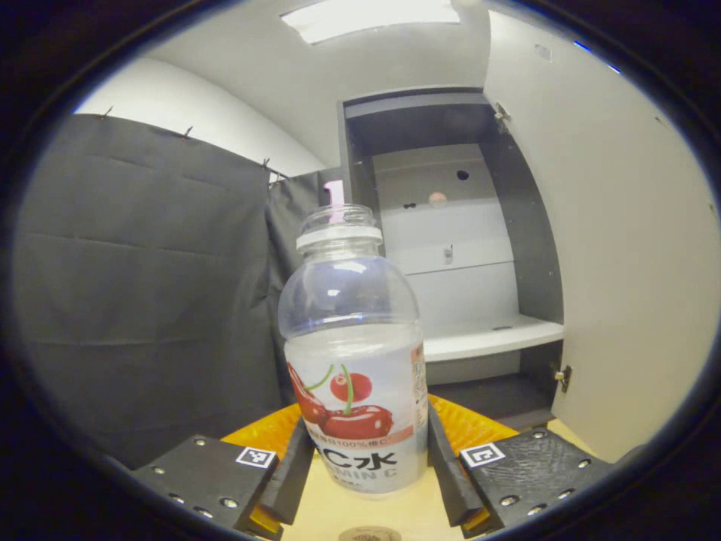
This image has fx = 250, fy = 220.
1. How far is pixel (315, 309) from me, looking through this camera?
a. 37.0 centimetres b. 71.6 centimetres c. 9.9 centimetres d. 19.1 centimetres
c
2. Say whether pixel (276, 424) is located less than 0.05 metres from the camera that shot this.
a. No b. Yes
a
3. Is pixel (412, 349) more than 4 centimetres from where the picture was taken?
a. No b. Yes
b
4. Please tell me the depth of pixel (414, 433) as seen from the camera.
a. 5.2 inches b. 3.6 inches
b
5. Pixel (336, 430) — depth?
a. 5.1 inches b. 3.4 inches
b
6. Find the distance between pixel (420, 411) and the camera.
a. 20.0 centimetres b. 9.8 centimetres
b
